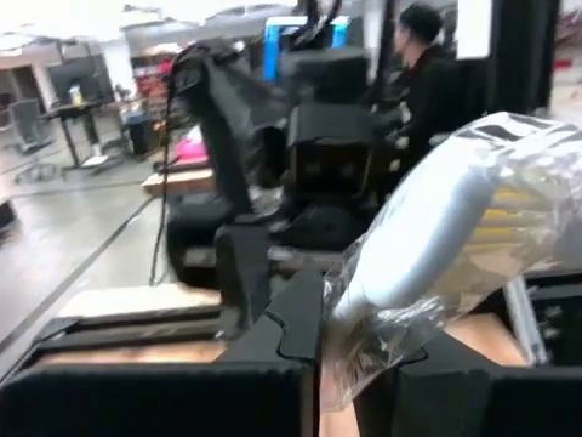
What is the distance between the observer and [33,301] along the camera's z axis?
2615mm

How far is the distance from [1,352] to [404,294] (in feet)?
8.970

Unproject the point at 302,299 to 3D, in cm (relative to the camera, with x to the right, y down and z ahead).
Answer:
(0.2, 1.7, 8.2)

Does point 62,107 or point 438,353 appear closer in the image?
point 438,353

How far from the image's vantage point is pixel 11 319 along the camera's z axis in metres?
2.448

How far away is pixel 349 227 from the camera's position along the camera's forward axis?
24.3 centimetres

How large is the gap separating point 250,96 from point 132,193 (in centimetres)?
449.0

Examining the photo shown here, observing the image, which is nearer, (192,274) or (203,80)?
(192,274)

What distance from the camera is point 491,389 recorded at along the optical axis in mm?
35

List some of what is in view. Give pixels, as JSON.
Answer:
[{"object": "gripped brush", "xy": [452, 231]}]

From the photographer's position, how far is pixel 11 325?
2389 millimetres

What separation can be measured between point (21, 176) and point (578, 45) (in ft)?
23.562

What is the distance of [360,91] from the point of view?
0.271 m

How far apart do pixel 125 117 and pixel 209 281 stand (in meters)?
5.349

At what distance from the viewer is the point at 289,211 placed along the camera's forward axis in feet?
0.827

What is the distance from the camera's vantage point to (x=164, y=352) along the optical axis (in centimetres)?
61.7

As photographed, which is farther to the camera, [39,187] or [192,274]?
[39,187]

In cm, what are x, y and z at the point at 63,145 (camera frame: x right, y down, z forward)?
(-296.8, -95.8, 514.0)
